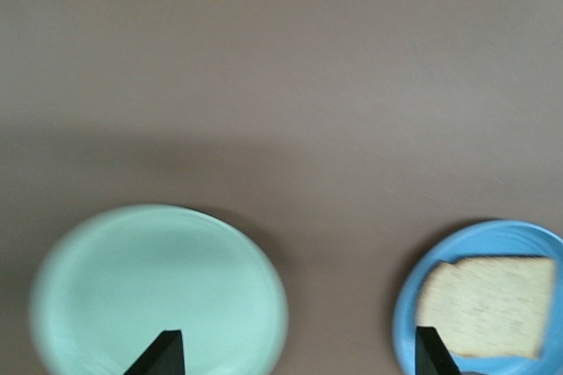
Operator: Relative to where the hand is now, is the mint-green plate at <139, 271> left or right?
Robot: Left.
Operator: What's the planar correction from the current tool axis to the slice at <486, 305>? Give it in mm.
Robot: 166 mm right, 70 mm down.
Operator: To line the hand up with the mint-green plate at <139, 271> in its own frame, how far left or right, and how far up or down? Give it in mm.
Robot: 154 mm left, 25 mm down.
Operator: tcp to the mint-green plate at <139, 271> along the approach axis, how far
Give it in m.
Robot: 0.176 m.
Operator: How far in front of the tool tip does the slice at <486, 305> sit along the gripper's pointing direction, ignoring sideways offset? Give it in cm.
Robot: 21.1 cm.
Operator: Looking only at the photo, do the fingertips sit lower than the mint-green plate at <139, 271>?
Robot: Yes.
